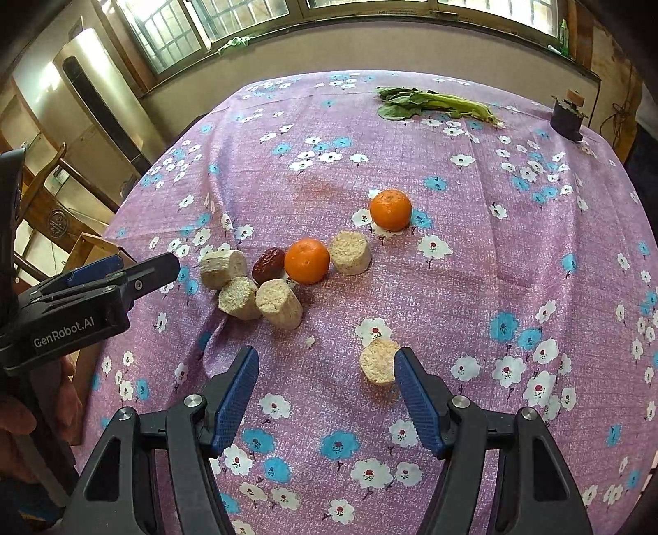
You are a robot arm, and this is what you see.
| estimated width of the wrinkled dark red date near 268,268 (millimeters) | 21 |
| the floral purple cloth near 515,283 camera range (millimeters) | 156 |
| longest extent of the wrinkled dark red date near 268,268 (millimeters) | 33 |
